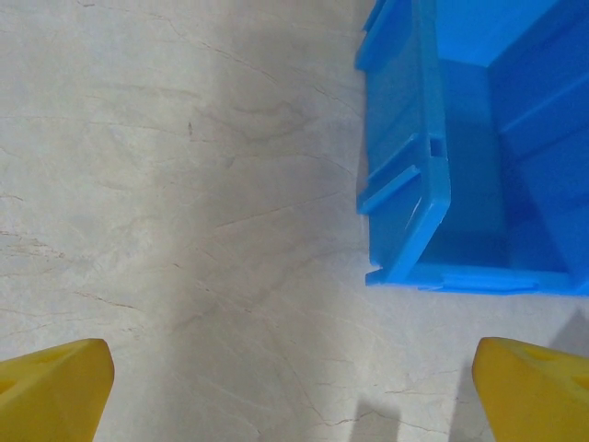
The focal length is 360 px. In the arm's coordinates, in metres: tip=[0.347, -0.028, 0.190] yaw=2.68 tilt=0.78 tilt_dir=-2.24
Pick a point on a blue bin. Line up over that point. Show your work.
Blue bin: at (475, 197)
Going straight down, the gripper lands at: (241, 343)
Error right in the picture ~ 0.199 m
Error up in the picture ~ 0.120 m
Picture right, in the arm's axes = (cos(yaw), sin(yaw)) = (cos(2.68), sin(2.68)) = (-0.895, 0.445)
Picture up, in the arm's axes = (-sin(yaw), cos(yaw)) = (-0.445, -0.895)
Move = error right * picture right + error up * picture up = 0.199 * (-0.895, 0.445) + 0.120 * (-0.445, -0.895) = (-0.232, -0.019) m
New position = tip + move = (0.347, -0.028) + (-0.232, -0.019) = (0.115, -0.047) m
Distance to move = sqrt((-0.232)**2 + (-0.019)**2) = 0.233 m
Already lined up (within 0.02 m)? 0.233 >= 0.02, so no
